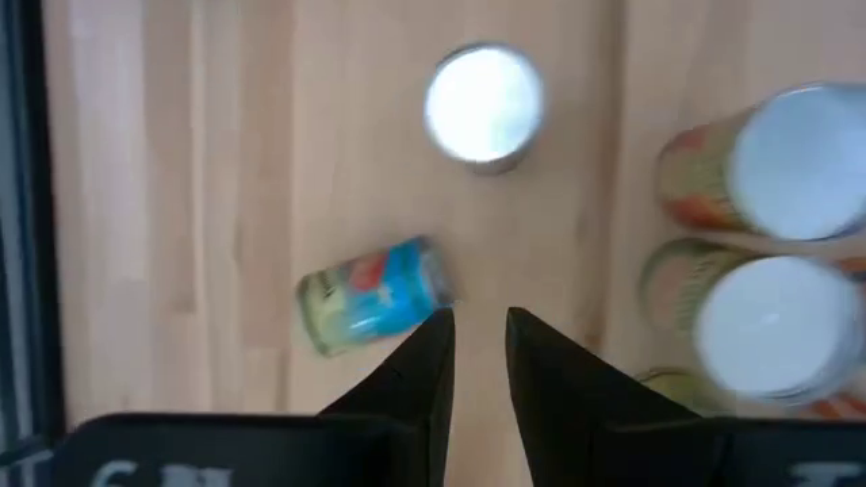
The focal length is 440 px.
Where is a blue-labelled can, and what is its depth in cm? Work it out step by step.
Position in the image: (366, 299)
Edges: (304, 321), (444, 272)
Span in pixels = sqrt((444 - 304)^2 + (321 - 272)^2) = 148 px
Actual span: about 10.5 cm
Depth = focal length * actual span / span in pixels = 440 * 10.5 / 148 = 31.2 cm
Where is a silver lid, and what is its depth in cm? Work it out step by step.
Position in the image: (485, 89)
Edges: (484, 45), (484, 164)
Span in pixels = 164 - 45 = 119 px
Actual span: about 6.6 cm
Depth = focal length * actual span / span in pixels = 440 * 6.6 / 119 = 24.4 cm
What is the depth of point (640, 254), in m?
0.290
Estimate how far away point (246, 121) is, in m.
0.368
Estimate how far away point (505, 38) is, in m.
0.330
